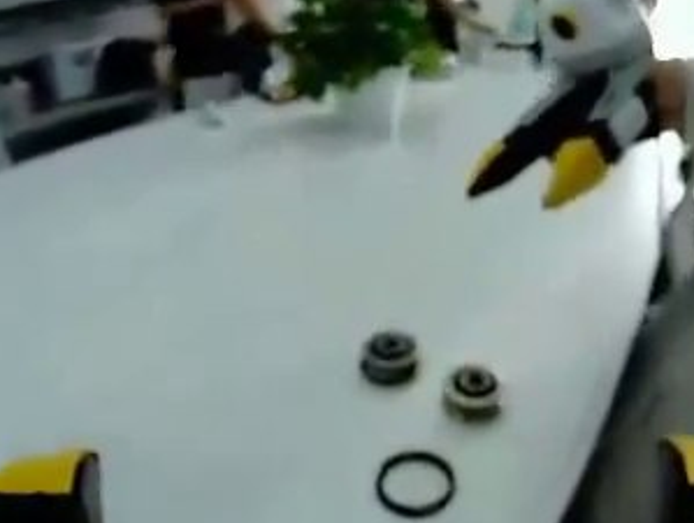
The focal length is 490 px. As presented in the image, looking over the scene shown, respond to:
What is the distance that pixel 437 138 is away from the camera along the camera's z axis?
899 millimetres

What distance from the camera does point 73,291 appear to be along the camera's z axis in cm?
46.9

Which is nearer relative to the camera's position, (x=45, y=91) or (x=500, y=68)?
(x=500, y=68)

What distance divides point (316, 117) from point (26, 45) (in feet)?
6.387

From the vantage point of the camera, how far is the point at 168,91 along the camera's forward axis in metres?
2.333

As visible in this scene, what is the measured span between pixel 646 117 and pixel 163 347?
40.5cm

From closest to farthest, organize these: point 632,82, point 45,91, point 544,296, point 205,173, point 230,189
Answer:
1. point 632,82
2. point 544,296
3. point 230,189
4. point 205,173
5. point 45,91

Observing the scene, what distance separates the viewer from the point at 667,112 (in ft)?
1.002

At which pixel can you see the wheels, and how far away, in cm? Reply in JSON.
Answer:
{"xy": [388, 356], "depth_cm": 34.2}

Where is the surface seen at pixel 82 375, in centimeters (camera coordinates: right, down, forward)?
(-21.6, 9.6, 35.5)

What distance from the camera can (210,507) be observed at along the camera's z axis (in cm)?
25.5

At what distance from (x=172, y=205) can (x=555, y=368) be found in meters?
0.539

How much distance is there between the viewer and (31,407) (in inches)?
12.47

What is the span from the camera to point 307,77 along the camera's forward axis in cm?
92.0

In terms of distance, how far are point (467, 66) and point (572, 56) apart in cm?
173.8

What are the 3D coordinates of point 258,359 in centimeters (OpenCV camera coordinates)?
(-6.9, 7.6, 37.5)

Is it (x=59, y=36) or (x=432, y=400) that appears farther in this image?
(x=59, y=36)

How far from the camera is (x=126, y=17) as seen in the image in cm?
230.2
